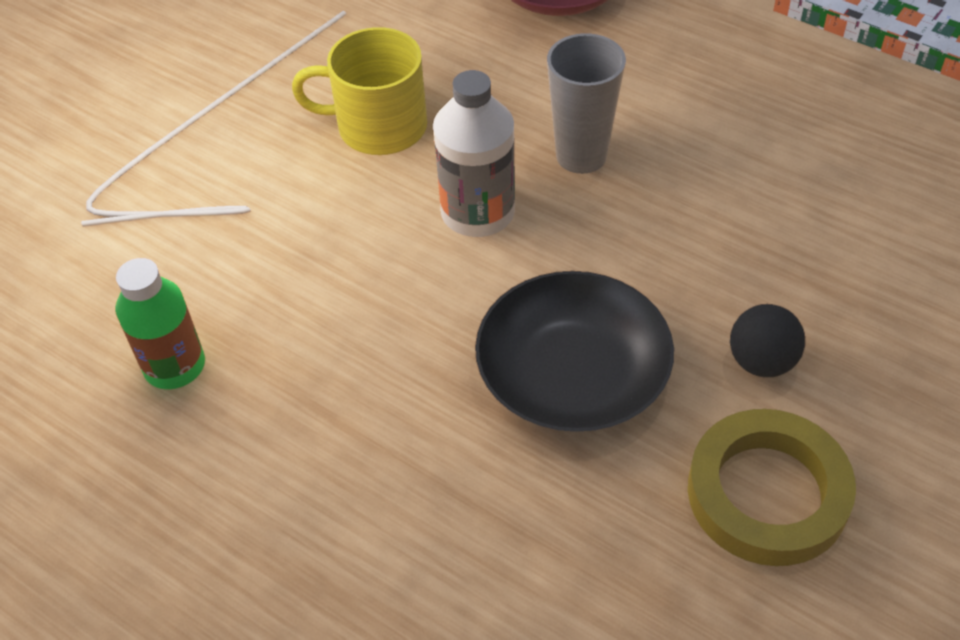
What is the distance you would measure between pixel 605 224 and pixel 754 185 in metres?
0.141

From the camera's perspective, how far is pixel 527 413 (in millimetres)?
886

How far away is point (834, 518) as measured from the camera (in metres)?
0.819

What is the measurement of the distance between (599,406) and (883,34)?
50.6 centimetres

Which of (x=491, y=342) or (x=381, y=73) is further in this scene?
(x=381, y=73)

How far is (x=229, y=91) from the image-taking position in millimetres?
1136

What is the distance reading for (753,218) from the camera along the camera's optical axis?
1.022m

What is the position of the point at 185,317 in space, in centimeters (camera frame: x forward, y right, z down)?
(89.3, -22.3, -0.2)

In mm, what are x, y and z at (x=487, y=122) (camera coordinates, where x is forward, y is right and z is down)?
(935, 6, -156)

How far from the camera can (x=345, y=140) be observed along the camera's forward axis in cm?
109.1

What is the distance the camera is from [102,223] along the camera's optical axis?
1039 mm

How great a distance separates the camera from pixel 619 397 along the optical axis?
2.975 ft

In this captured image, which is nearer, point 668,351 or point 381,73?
point 668,351

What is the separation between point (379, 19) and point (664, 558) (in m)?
0.646

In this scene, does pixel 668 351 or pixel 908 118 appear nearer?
pixel 668 351

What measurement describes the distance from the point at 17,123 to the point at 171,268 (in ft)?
0.841

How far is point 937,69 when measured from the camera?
1125mm
